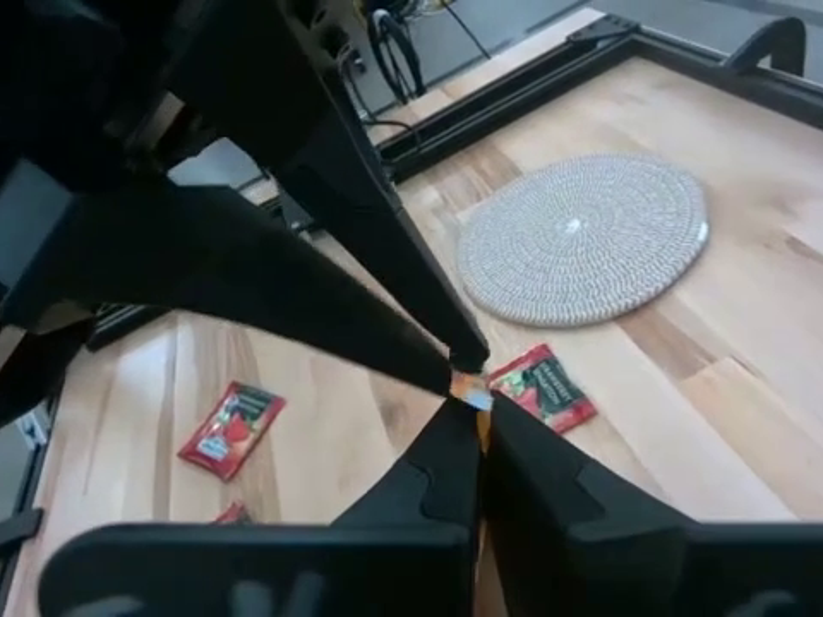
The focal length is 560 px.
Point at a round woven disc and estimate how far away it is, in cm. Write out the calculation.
Pixel: (583, 239)
Opposite edges: (460, 265), (705, 216)
Apparent size = √((705 − 460)² + (265 − 216)²) = 250 px
Physical size ≈ 18.8 cm
Distance = focal length × physical size / apparent size = 560 × 18.8 / 250 = 42.1 cm
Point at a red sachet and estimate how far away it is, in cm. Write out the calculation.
Pixel: (218, 448)
Opposite edges: (204, 467), (259, 389)
Apparent size = √((259 − 204)² + (467 − 389)²) = 95 px
Physical size ≈ 7.3 cm
Distance = focal length × physical size / apparent size = 560 × 7.3 / 95 = 43.0 cm
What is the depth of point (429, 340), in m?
0.110
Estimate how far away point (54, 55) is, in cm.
8.1
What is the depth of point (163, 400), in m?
0.507
